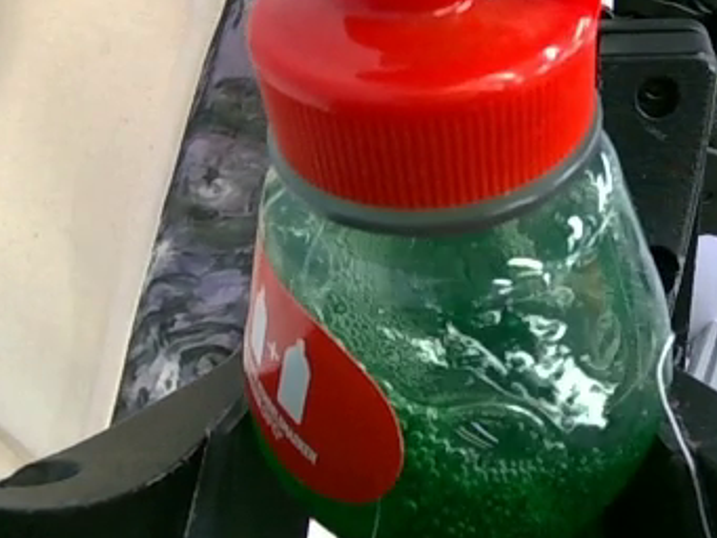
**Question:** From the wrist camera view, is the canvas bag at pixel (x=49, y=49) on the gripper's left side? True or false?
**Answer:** true

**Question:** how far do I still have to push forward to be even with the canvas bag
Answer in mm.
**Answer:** 157

